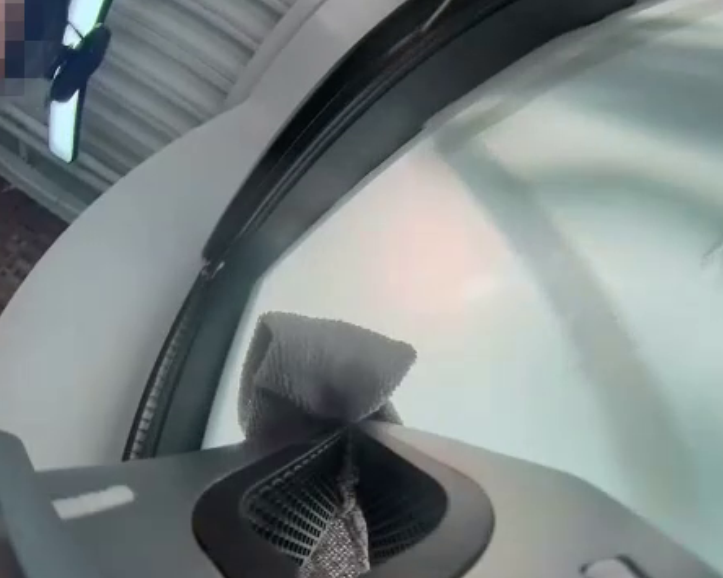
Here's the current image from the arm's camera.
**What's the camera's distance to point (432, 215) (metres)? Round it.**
0.15m

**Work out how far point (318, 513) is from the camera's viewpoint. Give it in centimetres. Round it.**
8cm

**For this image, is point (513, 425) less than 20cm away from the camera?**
Yes

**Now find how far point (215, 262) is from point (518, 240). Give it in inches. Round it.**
17in

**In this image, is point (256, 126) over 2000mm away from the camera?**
No

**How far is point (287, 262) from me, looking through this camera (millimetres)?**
341mm

